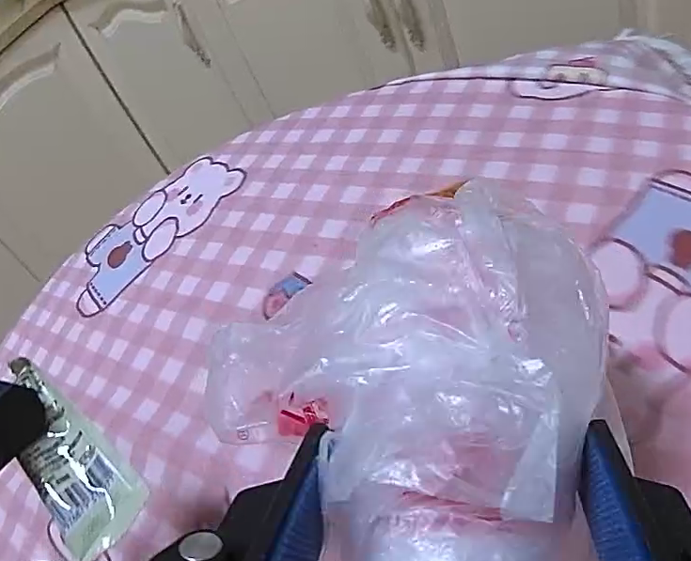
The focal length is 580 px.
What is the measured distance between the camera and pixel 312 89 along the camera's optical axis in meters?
0.949

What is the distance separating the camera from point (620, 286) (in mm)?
211

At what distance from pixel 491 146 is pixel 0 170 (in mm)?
1126

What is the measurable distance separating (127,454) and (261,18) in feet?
2.582

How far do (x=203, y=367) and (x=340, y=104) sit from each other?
0.652ft

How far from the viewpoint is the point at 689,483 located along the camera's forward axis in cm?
15.5

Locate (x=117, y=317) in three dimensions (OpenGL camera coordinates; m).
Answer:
(-0.135, -0.021, -0.324)

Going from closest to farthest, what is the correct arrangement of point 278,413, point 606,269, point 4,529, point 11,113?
point 278,413 → point 606,269 → point 4,529 → point 11,113

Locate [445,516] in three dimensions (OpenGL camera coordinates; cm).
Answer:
(1.7, -4.3, -9.9)

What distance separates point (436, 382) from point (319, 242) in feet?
0.623

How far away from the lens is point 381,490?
10.3cm

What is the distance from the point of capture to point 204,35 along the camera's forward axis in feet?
3.160

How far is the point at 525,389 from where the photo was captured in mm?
107

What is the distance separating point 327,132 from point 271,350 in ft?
0.797

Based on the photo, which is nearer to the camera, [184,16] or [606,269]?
[606,269]

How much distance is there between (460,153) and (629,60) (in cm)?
12.2

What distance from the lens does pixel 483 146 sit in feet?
0.967

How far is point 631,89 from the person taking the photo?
0.927 ft

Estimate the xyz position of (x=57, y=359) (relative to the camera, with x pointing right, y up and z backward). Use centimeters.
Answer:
(-17.9, -4.6, -32.4)

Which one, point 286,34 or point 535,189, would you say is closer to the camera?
point 535,189

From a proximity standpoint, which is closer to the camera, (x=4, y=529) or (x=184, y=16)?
(x=4, y=529)

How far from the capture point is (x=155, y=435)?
256 millimetres

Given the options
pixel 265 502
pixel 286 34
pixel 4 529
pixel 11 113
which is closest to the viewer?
pixel 265 502
